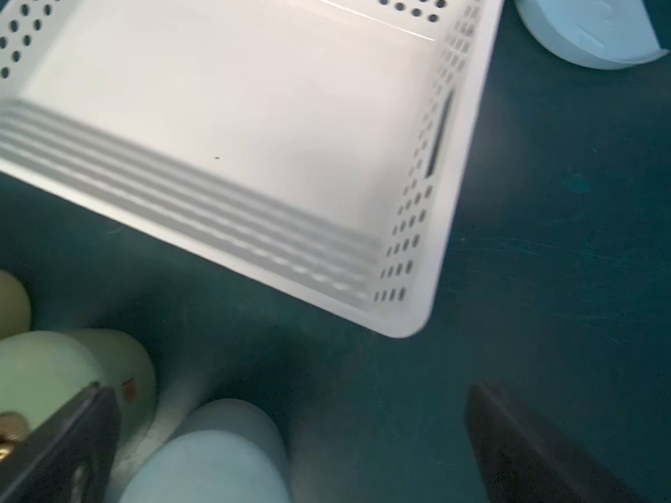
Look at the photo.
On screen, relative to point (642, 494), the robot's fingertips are higher.
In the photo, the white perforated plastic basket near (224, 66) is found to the left of the gripper.
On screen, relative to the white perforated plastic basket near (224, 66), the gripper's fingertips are lower.
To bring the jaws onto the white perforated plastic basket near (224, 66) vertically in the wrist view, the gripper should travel 4 cm up.
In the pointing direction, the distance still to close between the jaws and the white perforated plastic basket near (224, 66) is 28 cm.
